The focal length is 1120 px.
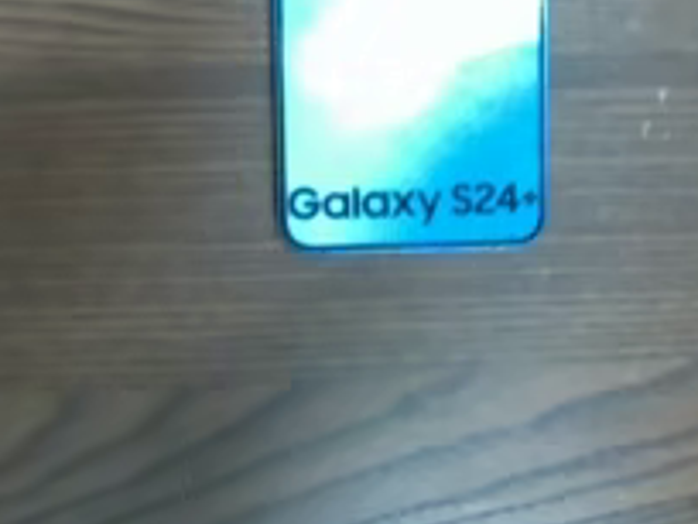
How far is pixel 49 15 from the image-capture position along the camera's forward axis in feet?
0.997

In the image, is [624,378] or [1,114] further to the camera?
[624,378]

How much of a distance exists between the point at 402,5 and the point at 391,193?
0.053m

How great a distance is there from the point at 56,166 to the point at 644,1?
0.569 feet

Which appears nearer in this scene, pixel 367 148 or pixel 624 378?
pixel 367 148

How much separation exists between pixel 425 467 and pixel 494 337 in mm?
43

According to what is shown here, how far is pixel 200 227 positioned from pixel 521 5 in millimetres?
110

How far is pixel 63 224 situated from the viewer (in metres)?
0.316

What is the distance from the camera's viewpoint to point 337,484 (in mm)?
335

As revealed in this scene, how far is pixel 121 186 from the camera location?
31.5 cm

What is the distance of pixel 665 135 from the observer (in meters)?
0.320

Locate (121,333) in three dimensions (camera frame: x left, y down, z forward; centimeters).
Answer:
(6.4, 1.9, 32.3)

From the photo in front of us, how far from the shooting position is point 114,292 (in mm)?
321

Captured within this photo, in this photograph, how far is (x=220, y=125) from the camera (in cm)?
31.3

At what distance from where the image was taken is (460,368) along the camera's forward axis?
0.331 m

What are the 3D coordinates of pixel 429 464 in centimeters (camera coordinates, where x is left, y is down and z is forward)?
(-2.4, 5.8, 33.6)

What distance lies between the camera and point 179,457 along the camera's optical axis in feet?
1.086

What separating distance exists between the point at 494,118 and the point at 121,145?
10.5 centimetres

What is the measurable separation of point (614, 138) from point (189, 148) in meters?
0.122

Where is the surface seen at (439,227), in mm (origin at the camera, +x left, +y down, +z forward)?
(-26, -10, 314)
